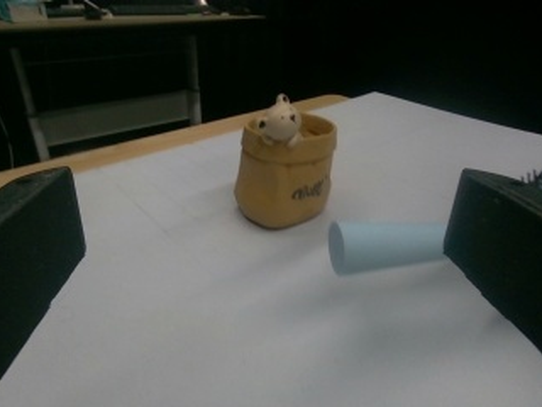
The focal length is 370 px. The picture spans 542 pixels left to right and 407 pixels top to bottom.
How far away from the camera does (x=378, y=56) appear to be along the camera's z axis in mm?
894

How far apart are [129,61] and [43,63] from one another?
1.202 feet

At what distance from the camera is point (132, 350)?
0.656 feet

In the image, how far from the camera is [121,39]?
3.303ft

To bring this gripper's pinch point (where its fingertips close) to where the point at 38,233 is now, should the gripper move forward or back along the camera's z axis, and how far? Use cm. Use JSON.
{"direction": "back", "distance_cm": 3.9}

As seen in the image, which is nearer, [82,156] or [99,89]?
[82,156]

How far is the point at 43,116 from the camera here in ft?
4.761

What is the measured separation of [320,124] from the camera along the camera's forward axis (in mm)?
319

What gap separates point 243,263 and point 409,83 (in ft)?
2.321

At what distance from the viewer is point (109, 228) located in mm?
297

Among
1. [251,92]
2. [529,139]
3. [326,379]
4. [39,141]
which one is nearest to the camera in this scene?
[326,379]

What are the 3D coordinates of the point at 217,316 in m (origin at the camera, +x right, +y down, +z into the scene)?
(-0.033, 0.070, 0.226)

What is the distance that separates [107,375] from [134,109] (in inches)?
66.30

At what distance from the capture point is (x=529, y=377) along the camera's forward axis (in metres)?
0.204

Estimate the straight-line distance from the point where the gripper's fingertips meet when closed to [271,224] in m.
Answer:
0.196

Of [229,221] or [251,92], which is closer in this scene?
[229,221]

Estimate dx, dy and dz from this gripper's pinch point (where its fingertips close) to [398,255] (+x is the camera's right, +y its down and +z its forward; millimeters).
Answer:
(70, 32, 93)

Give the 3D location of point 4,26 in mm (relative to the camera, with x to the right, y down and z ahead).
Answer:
(-710, -472, 926)

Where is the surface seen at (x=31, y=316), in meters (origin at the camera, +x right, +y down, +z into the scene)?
(-0.045, 0.021, 0.066)

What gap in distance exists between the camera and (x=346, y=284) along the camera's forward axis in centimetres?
25.8

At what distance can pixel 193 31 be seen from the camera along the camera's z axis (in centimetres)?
114.4

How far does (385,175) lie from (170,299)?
0.272 metres

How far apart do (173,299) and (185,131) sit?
36.6cm

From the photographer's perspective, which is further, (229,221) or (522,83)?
(522,83)

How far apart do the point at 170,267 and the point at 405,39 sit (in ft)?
2.541

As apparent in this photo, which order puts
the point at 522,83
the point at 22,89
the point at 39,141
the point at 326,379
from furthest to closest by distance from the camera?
the point at 39,141, the point at 22,89, the point at 522,83, the point at 326,379

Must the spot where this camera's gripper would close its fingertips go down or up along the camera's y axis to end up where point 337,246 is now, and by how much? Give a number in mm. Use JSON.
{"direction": "down", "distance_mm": 28}
